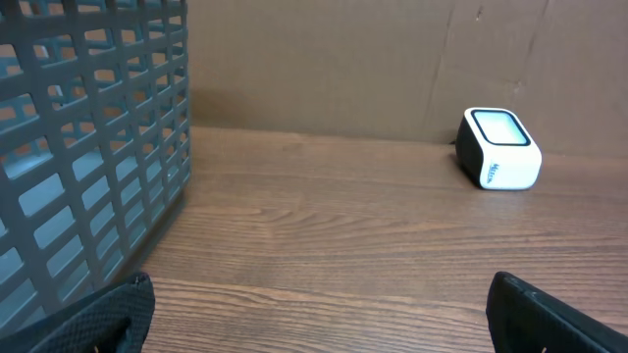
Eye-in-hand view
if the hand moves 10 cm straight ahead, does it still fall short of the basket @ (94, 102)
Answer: Yes.
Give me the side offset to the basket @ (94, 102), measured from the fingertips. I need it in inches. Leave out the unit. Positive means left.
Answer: 5.4
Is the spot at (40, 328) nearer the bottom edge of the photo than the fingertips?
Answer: Yes.
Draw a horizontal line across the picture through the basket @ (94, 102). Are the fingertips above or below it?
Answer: Below.
